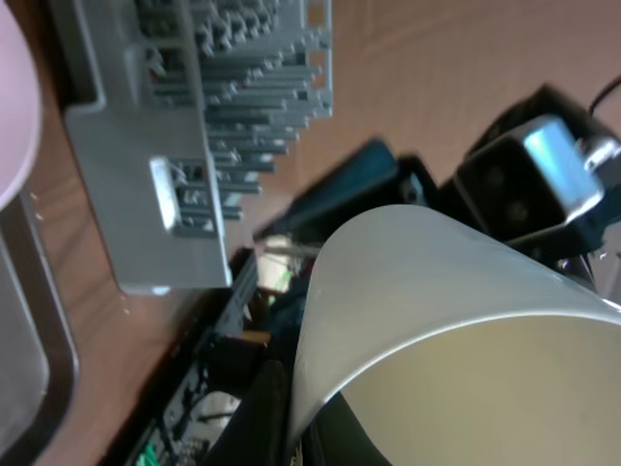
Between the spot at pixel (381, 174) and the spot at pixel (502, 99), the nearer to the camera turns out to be the spot at pixel (381, 174).
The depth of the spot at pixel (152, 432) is 382mm.
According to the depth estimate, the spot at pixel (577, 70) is 749mm from the camera.
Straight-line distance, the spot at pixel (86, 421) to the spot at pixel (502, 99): 813mm.
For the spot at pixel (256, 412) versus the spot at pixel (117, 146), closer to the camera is the spot at pixel (256, 412).
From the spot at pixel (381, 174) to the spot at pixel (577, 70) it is 726mm.
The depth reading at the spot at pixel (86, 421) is 319mm.
